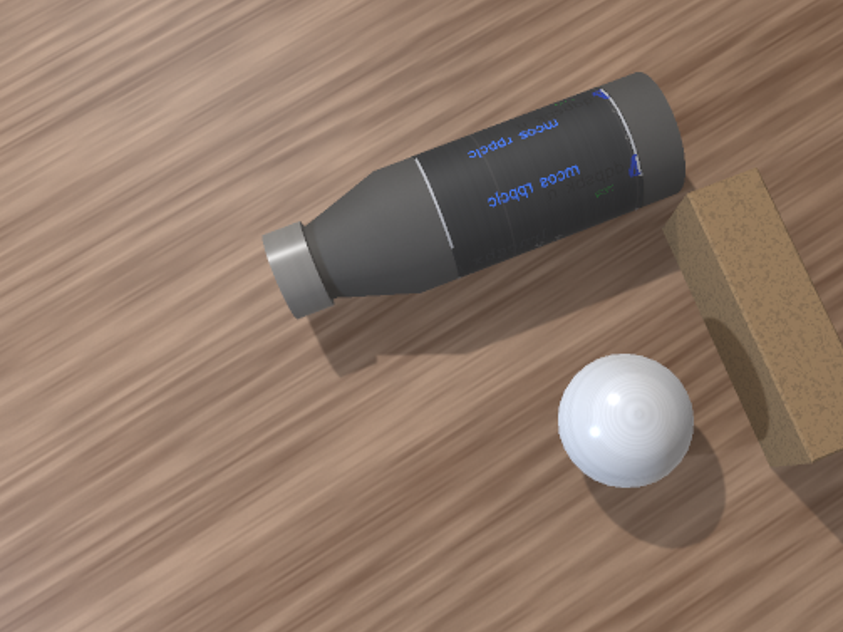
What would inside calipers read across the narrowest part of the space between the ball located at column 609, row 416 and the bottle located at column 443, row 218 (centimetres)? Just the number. 4
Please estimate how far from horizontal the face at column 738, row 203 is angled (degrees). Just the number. 0
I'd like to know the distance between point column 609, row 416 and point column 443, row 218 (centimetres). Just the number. 8
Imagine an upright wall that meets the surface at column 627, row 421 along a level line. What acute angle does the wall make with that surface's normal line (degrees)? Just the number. 10
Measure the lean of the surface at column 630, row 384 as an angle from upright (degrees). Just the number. 64
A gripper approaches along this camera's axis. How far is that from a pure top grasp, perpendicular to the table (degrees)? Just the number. 13
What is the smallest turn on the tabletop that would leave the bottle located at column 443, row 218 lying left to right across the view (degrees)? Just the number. 21
